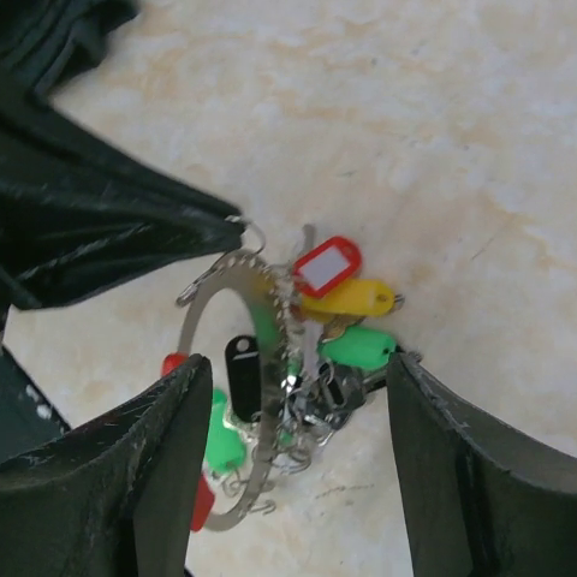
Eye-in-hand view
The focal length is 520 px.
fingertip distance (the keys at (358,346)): 117 millimeters
